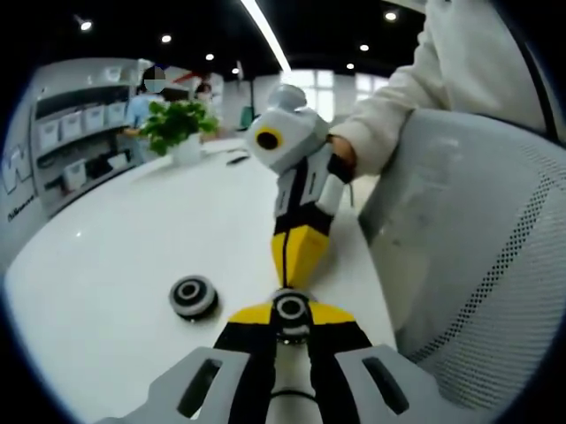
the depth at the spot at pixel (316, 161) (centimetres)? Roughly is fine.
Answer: around 17 centimetres
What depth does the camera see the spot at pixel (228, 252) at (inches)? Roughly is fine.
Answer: around 8 inches
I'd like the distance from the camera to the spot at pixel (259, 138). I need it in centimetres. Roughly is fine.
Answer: around 17 centimetres
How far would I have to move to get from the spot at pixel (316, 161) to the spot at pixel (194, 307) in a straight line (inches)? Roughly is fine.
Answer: around 7 inches
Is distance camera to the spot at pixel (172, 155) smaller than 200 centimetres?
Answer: yes
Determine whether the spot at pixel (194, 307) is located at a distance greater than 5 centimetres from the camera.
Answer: yes
